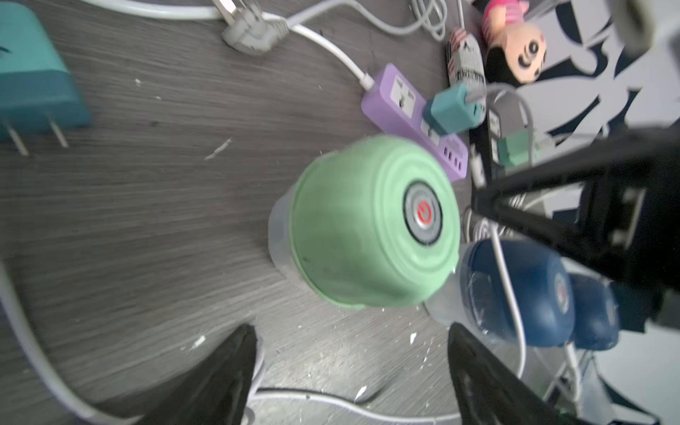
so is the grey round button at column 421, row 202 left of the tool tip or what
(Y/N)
N
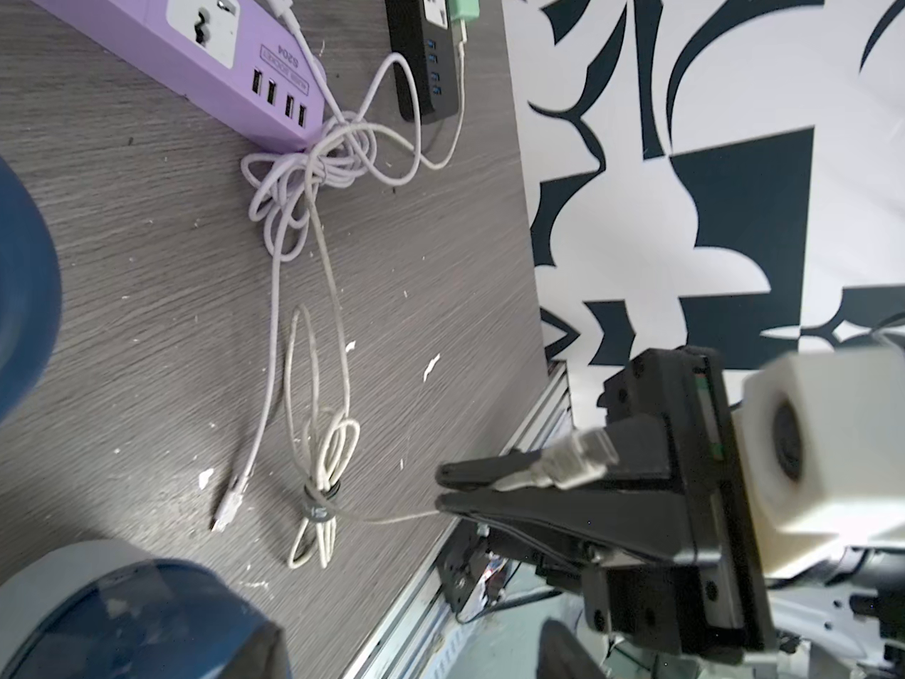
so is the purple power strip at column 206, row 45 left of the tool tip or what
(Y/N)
Y
